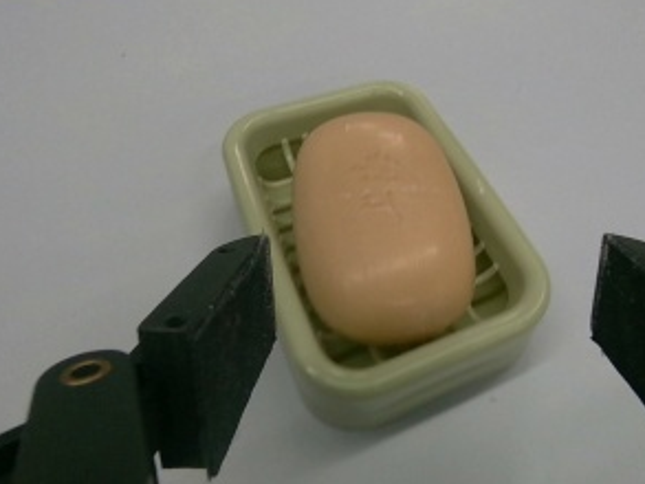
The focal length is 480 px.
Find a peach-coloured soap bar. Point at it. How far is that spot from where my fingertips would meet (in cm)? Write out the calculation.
Where the fingertips would meet: pixel (423, 269), depth ≈ 11.4 cm
Peach-coloured soap bar: pixel (384, 247), depth ≈ 14.2 cm
Ahead = object depth − fingertip depth = 14.2 − 11.4 = 2.8 cm
Right of the fingertips ≈ -0.9 cm
Down from the fingertips ≈ -0.5 cm
Total distance = √(ahead² + right² + down²) = √(2.8² + (-0.9)² + (-0.5)²) = 3.0 cm
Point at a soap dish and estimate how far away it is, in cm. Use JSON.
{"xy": [364, 386], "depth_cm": 13.1}
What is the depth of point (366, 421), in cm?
14.7
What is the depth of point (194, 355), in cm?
6.7
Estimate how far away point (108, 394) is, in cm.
6.1
